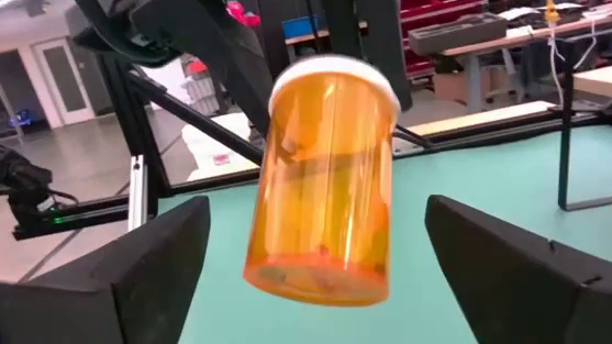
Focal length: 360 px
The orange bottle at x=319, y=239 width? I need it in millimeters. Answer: 40
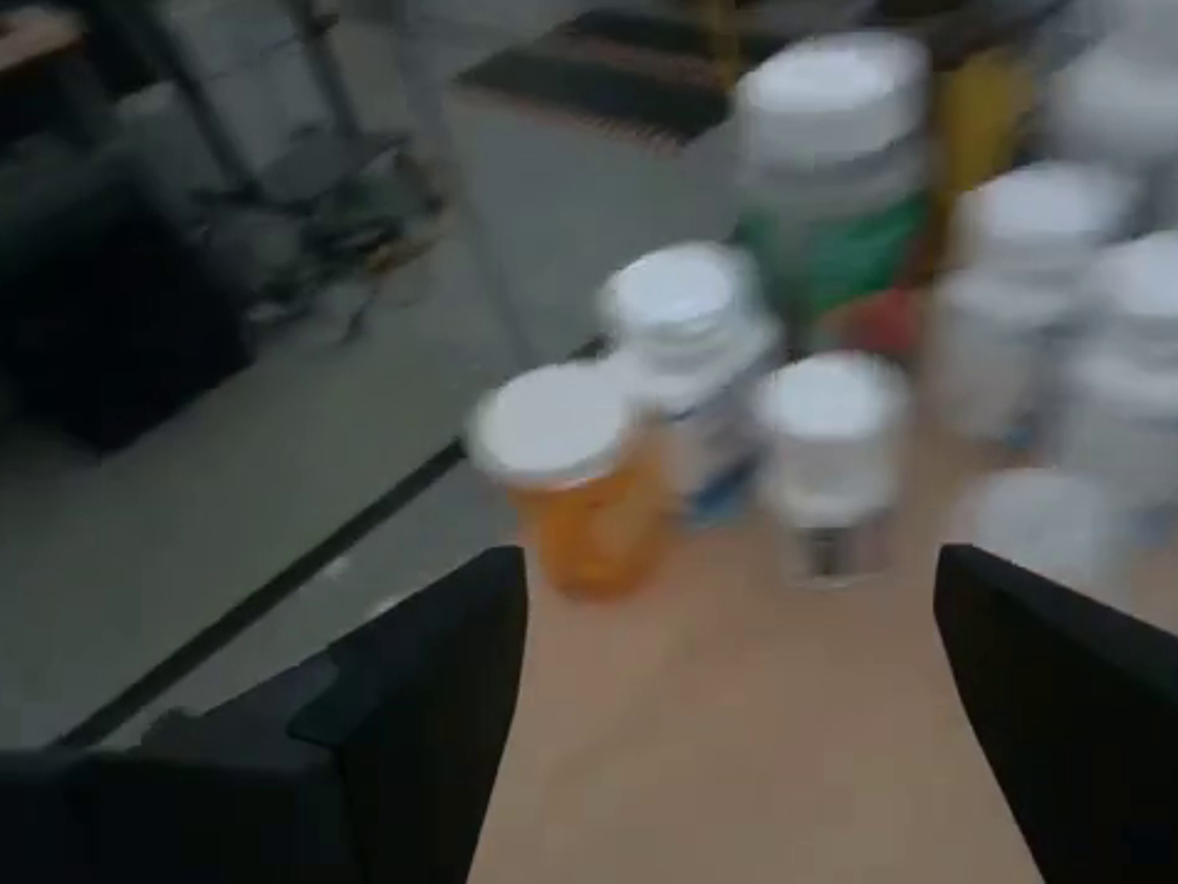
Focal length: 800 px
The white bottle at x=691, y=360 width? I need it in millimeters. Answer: 48
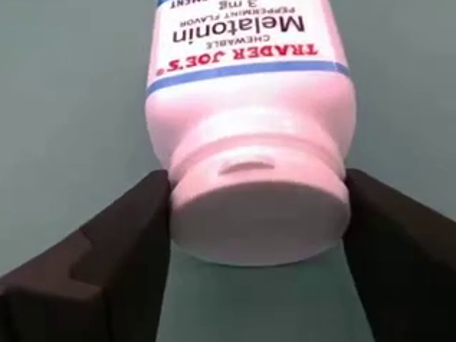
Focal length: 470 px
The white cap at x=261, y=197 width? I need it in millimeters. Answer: 34
